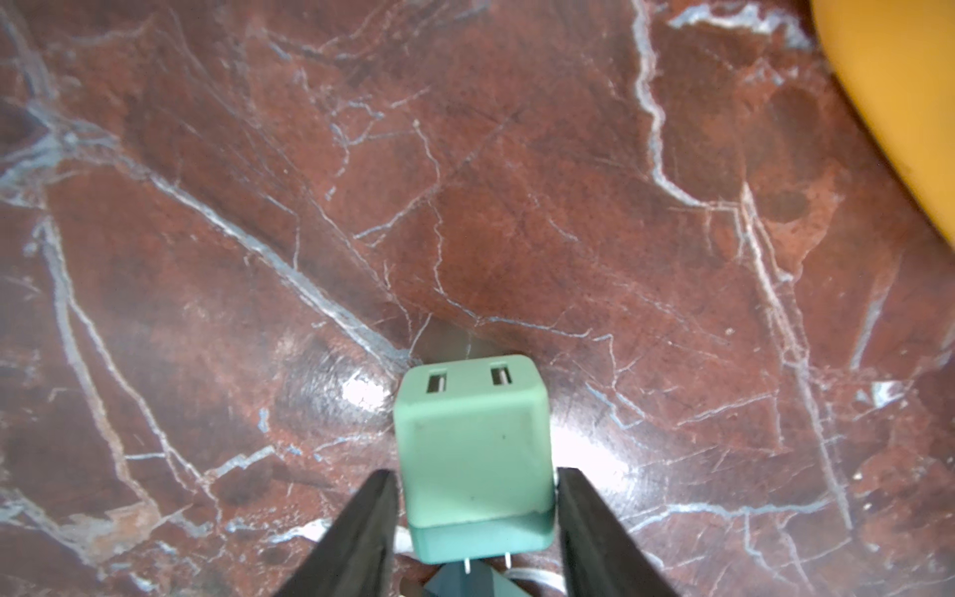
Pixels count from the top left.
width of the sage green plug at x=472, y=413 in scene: 3.8 centimeters.
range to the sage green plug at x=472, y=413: 8.3 centimeters.
